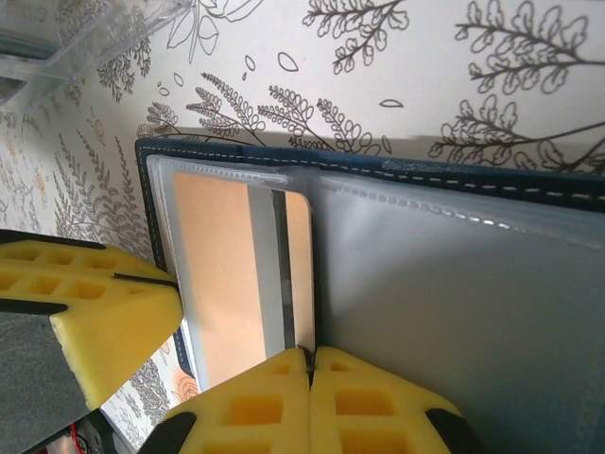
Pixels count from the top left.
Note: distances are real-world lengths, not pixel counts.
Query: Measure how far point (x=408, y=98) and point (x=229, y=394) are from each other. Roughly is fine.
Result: ~7 centimetres
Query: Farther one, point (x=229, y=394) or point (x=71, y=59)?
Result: Point (x=71, y=59)
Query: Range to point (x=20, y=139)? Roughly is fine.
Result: ~26 centimetres
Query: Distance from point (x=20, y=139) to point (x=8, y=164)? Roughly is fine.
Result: ~6 centimetres
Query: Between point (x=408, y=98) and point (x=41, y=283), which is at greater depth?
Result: Point (x=41, y=283)
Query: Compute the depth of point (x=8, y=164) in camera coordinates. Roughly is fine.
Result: ~30 centimetres
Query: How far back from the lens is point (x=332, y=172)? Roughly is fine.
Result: ~8 centimetres
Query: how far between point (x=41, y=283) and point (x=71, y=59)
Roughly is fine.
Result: ~10 centimetres
